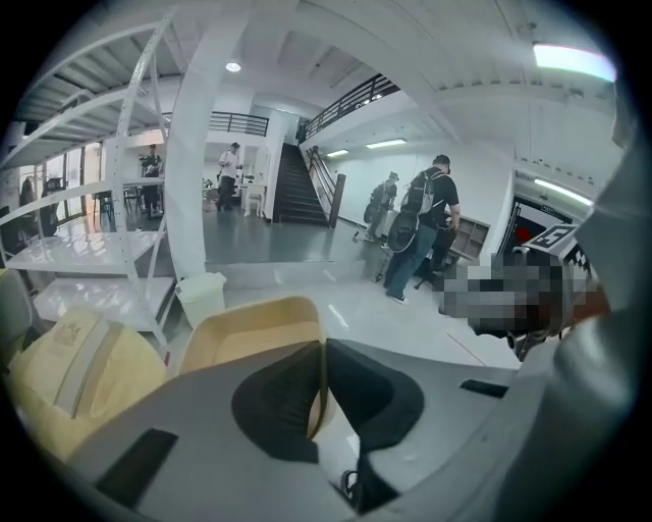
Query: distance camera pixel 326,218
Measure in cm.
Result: ~390.9 centimeters.
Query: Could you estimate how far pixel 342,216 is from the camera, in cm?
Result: ~562.3 centimeters.
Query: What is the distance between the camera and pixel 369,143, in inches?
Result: ~145.9 inches.
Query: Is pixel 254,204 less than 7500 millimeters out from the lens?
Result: Yes.
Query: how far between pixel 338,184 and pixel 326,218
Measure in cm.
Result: ~93.4 centimeters.
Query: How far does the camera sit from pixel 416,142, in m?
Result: ~2.793 meters.
